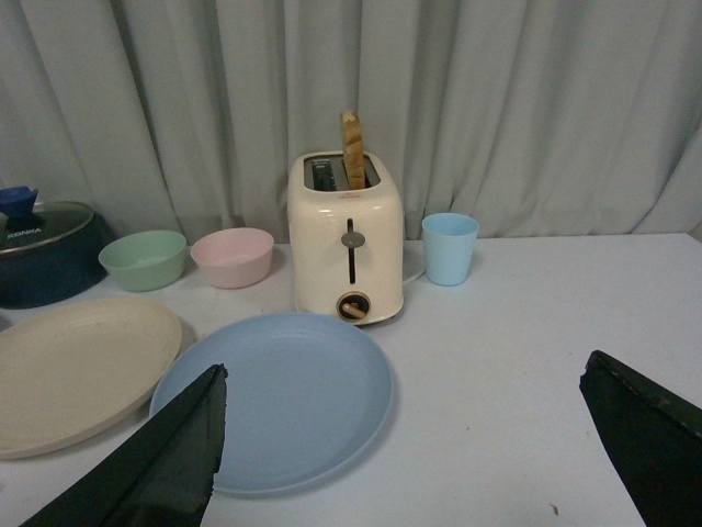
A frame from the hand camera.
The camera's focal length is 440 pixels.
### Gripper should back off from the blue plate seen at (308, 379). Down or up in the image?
Up

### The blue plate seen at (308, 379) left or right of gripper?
Left

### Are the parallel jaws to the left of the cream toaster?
No

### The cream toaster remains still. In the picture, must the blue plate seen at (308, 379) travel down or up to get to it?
Up

